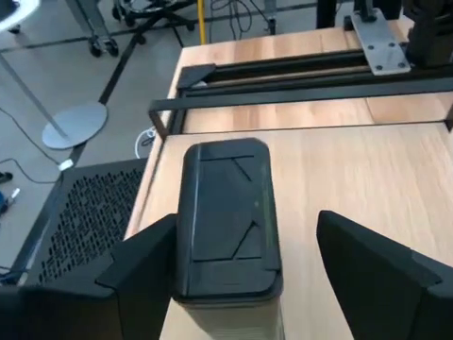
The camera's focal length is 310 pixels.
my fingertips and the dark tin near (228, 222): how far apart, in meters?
Approximately 0.024 meters.
